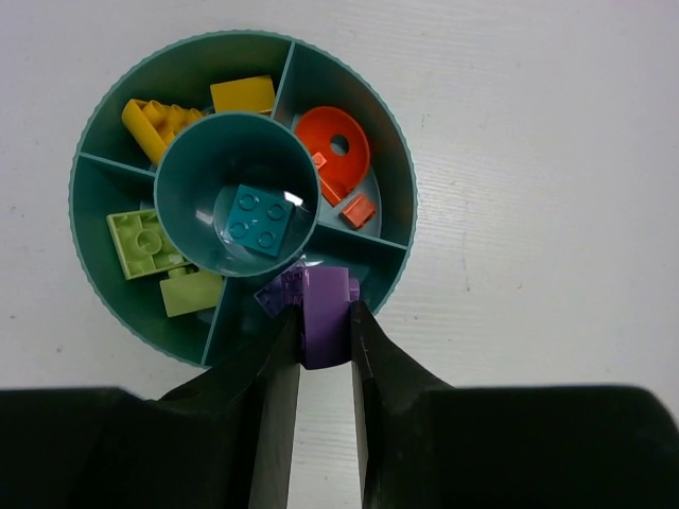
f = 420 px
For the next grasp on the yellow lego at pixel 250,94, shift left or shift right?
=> left
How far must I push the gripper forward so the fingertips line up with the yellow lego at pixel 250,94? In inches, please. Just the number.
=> 4.6
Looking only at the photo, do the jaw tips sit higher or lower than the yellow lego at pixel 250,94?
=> lower
